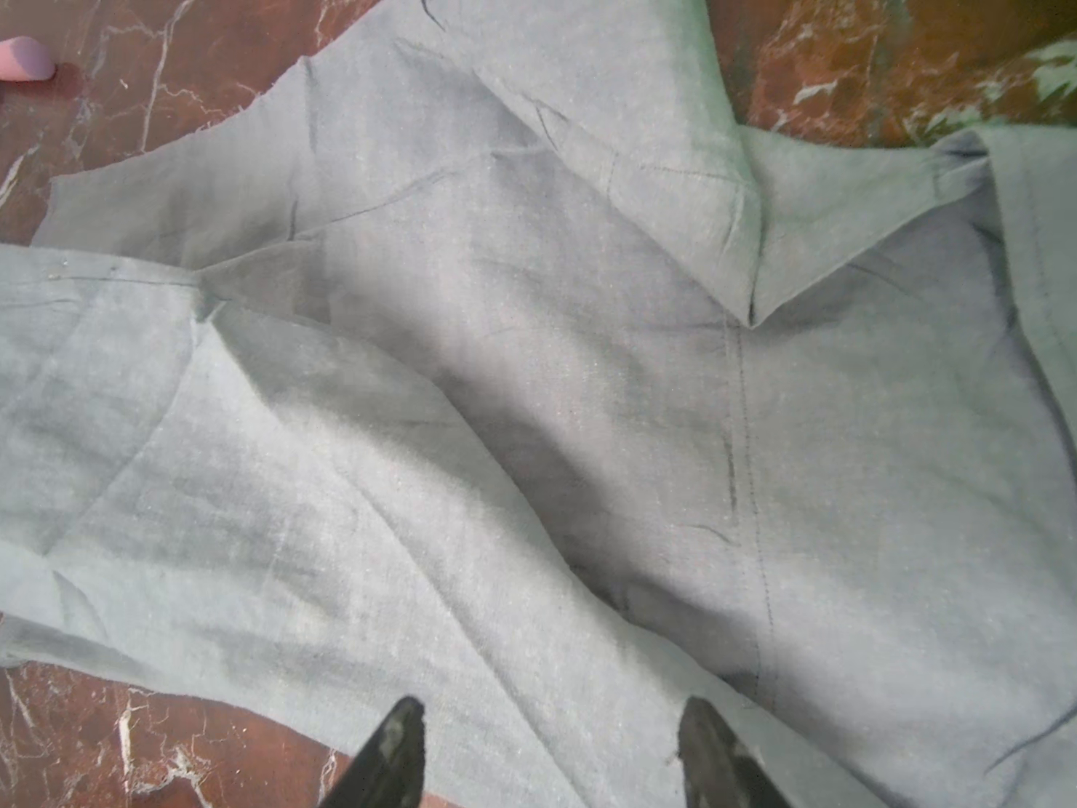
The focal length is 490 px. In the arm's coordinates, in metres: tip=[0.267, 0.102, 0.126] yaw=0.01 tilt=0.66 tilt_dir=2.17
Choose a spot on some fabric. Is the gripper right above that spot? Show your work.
Fabric: at (557, 404)
Where the gripper would land: (651, 592)
Gap right in the image ≈ -0.036 m
Gap up in the image ≈ 0.070 m
Image right, in the arm's axes = (cos(yaw), sin(yaw)) = (cos(0.01), sin(0.01)) = (1.000, 0.010)
Image up, in the arm's axes = (-sin(yaw), cos(yaw)) = (-0.010, 1.000)
Move = gap right × image right + gap up × image up = -0.036 × (1.000, 0.010) + 0.070 × (-0.010, 1.000) = (-0.037, 0.070) m
New position = tip + move = (0.267, 0.102) + (-0.037, 0.070) = (0.230, 0.172) m
Distance to move = √((-0.037)² + 0.070²) = 0.079 m
Lined up (within 0.02 m)? 0.079 ≥ 0.02, so no
